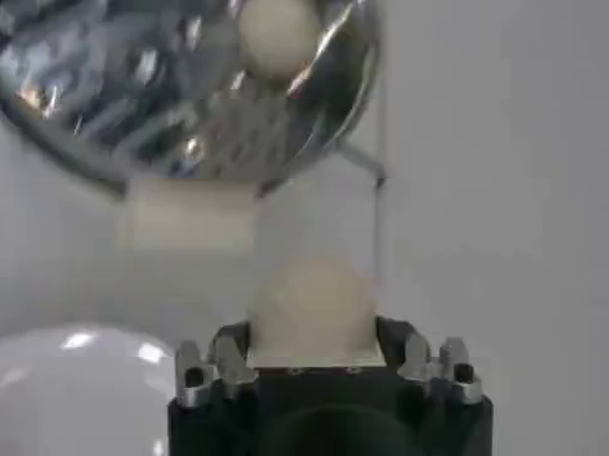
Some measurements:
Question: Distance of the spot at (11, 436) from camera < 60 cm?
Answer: Yes.

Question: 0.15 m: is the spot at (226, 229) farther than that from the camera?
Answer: Yes.

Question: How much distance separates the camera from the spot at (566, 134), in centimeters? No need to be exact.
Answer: 85

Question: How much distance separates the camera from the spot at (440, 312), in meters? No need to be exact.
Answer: 0.61

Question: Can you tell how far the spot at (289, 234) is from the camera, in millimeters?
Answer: 507

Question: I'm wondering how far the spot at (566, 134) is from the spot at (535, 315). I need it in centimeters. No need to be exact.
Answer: 40

